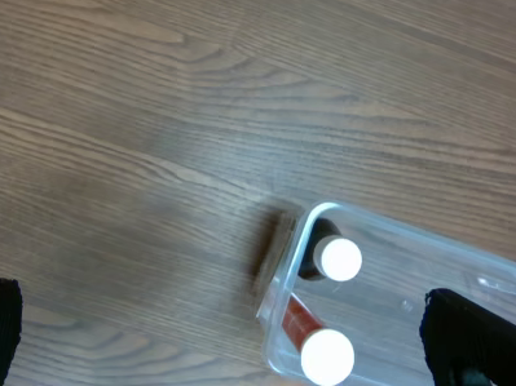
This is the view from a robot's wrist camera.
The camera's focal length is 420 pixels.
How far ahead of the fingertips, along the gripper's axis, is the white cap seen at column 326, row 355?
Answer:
11 cm
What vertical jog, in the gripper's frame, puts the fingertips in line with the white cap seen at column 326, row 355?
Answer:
Down by 16 cm
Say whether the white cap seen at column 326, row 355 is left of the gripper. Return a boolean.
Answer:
False
